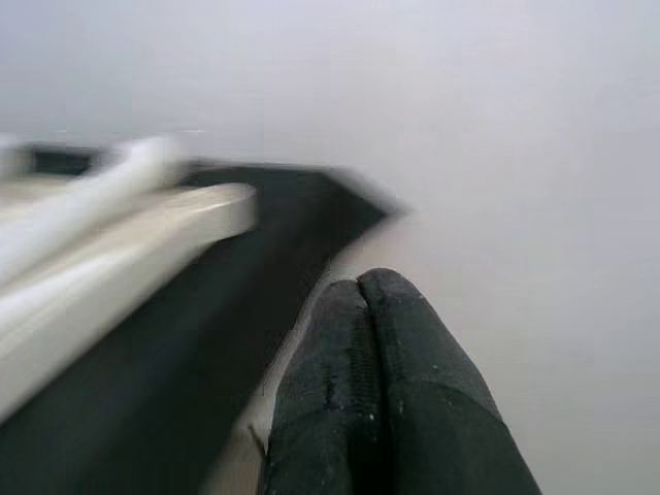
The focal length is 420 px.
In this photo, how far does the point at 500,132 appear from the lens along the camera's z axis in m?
0.47

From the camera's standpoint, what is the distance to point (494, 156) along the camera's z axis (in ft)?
1.57

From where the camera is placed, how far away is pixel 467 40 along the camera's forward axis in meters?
0.43

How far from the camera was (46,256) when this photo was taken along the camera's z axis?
0.20m

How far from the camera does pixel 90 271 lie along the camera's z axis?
0.21 meters

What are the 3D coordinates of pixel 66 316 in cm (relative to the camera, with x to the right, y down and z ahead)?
(-11.8, 2.9, 18.7)

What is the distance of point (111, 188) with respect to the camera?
28.5cm

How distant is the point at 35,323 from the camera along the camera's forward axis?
18.8cm

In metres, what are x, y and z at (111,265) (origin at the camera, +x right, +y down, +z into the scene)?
(-0.113, 0.008, 0.215)

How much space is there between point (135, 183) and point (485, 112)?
363 mm

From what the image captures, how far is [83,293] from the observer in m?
0.20

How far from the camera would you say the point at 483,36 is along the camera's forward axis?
42.7 cm

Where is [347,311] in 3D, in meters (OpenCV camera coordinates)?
(0.003, 0.012, 0.079)
